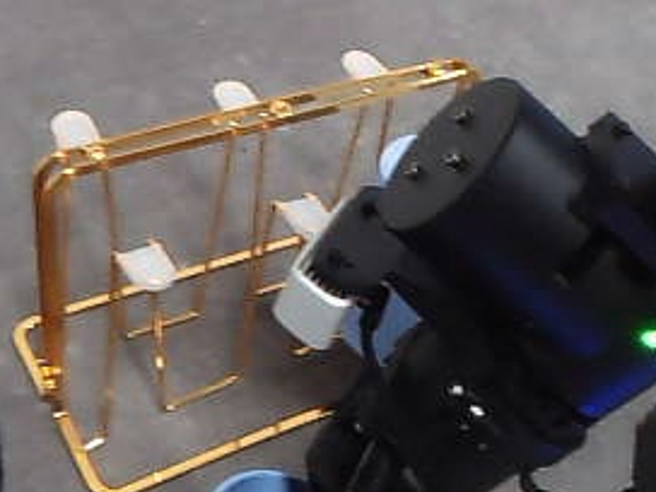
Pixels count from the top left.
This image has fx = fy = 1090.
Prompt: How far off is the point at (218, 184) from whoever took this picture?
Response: Close to 72.2 centimetres.

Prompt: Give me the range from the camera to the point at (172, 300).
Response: The depth is 64.5 centimetres.

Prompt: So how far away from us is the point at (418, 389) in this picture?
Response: Roughly 37.6 centimetres from the viewpoint.

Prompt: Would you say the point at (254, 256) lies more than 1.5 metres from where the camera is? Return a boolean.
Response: false

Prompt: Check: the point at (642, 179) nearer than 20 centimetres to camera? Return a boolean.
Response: false

